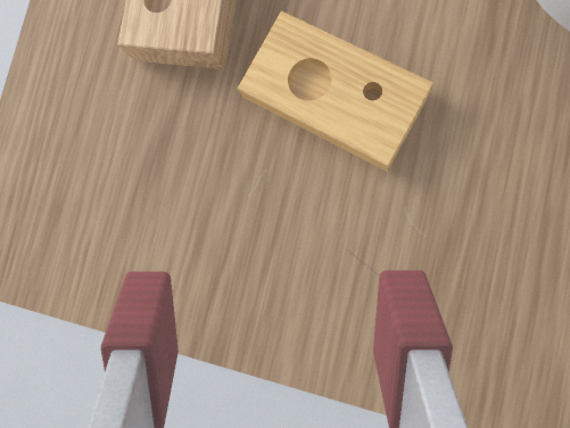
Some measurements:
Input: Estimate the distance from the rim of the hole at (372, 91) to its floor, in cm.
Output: Approximately 1 cm.
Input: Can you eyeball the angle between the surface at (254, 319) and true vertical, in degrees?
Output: Approximately 90°.
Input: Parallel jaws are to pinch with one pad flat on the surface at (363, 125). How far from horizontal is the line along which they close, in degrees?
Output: Approximately 90°.
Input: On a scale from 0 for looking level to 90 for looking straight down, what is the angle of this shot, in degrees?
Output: Approximately 81°.
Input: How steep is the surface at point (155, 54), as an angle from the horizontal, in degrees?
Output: Approximately 90°.
